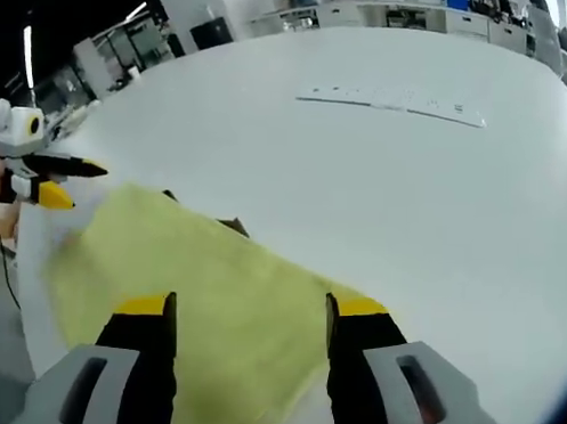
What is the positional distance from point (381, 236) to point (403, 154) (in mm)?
105

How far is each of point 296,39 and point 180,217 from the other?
739 millimetres

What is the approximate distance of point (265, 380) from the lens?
0.127 meters

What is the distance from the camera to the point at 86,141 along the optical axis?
60.3 cm

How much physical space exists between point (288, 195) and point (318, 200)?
0.031 m

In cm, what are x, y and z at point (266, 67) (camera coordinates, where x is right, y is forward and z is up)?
(-3.3, 50.9, 34.6)

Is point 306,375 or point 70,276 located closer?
point 306,375

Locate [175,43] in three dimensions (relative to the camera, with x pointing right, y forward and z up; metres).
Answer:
(-1.491, 2.591, 2.409)

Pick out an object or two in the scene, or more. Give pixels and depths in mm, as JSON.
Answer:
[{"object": "flat strip", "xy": [393, 100], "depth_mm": 298}]

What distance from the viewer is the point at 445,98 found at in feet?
0.904

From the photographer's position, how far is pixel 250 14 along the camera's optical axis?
211.8cm

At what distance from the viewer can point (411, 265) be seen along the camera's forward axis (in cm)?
16.0

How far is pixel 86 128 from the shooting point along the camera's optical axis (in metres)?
0.764

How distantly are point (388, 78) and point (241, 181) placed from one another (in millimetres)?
316

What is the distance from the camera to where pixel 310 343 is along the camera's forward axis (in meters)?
0.137

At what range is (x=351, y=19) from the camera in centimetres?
154.1

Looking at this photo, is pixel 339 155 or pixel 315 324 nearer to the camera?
pixel 315 324

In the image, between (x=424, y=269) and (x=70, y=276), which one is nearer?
(x=424, y=269)
